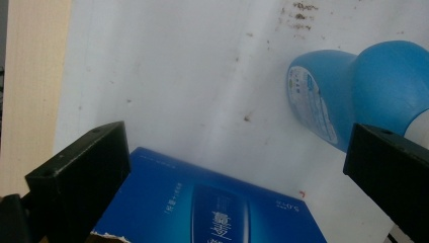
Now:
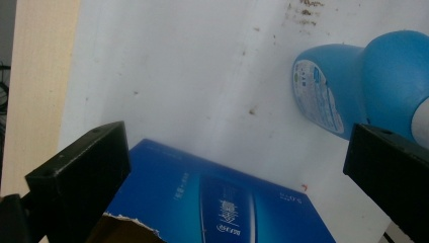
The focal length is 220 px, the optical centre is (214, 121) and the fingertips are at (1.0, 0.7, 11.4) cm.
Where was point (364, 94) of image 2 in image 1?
[356, 107]
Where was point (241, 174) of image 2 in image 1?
[237, 182]
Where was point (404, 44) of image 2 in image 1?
[396, 55]
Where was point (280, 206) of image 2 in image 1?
[276, 215]
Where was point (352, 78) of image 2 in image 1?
[344, 89]
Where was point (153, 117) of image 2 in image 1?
[147, 125]
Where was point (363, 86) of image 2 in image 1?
[355, 98]
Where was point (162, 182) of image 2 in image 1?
[153, 194]
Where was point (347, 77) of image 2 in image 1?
[339, 87]
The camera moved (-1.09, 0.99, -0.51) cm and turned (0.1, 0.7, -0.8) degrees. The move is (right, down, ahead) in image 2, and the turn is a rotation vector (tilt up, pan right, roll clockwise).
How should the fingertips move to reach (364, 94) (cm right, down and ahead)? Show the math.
In image 1: (356, 107)
Lens distortion: small
Corrected for the turn = (356, 107) rotated by (-0.1, -0.7, 0.8) degrees = (352, 109)
Parallax in y = 109 − 94 = 15 px
Pixels from centre = 109 − 121 = -12 px
Depth = (focal length × move down − pixels from centre × move ahead) / parallax = (220 × 0.99 − (-12) × (-0.51)) / 15 = (217.8 − 6.12) / 15 = 211.68 / 15 = 14.1 cm
Right of the camera = (x − centre x) × depth / focal length = (364 − 214) × 14.1 / 220 = 9.6 cm
Down from the camera = (y − centre y) × depth / focal length = (94 − 121) × 14.1 / 220 = -1.7 cm
From the fingertips = (right, down, depth) − fingertips = (9.6, -1.7, 14.1) − (1.0, 0.7, 11.4) = (8.6, -2.4, 2.7) cm
Would closing now pinch that exact spot? no
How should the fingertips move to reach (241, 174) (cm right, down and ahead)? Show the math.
In image 1: (237, 182)
Lens distortion: small
Corrected for the turn = (237, 182) rotated by (-0.1, -0.7, 0.8) degrees = (233, 183)
Parallax in y = 183 − 174 = 9 px, too small to triangulate
Depth ≈ 30.2 cm
Right of the camera = (x − centre x) × depth / focal length = (241 − 214) × 30.2 / 220 = 3.7 cm
Down from the camera = (y − centre y) × depth / focal length = (174 − 121) × 30.2 / 220 = 7.3 cm
From the fingertips = (right, down, depth) − fingertips = (3.7, 7.3, 30.2) − (1.0, 0.7, 11.4) = (2.7, 6.6, 18.8) cm
Would closing now pinch that exact spot? no
